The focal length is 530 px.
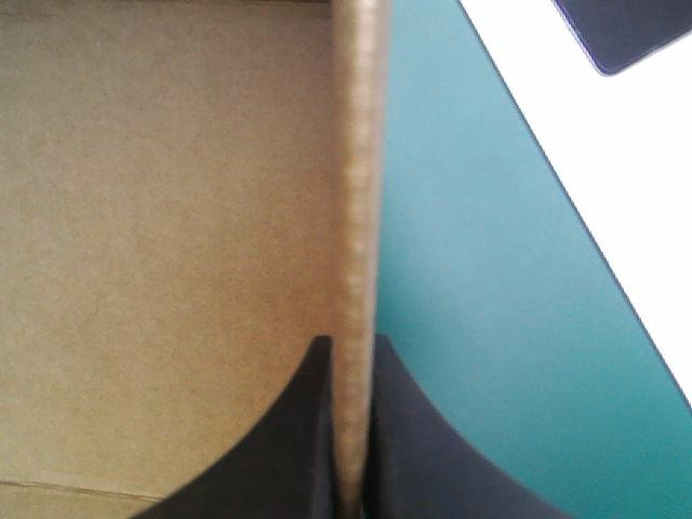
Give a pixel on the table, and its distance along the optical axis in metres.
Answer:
[465,270], 0.273 metres

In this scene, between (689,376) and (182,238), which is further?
(689,376)

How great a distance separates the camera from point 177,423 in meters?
0.202

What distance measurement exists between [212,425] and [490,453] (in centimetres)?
14.2

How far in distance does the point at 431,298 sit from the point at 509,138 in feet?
0.303

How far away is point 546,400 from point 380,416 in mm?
210

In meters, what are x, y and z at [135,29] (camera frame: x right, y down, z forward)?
(-0.064, -0.062, 0.164)

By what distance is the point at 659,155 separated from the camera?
0.273m

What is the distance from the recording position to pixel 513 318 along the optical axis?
27.0cm

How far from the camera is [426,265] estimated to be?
27.4 cm

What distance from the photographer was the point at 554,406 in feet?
0.870

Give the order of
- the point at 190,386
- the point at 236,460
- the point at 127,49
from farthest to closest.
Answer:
1. the point at 190,386
2. the point at 127,49
3. the point at 236,460

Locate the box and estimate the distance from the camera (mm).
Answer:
(163, 216), 179 mm

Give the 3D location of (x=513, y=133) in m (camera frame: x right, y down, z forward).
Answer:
(0.087, -0.053, 0.278)

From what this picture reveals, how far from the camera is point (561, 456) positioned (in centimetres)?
26.4

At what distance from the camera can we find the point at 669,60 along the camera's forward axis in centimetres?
27.6

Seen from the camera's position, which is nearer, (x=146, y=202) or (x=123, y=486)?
(x=146, y=202)

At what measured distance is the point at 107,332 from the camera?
194mm

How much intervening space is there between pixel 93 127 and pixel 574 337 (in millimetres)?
233
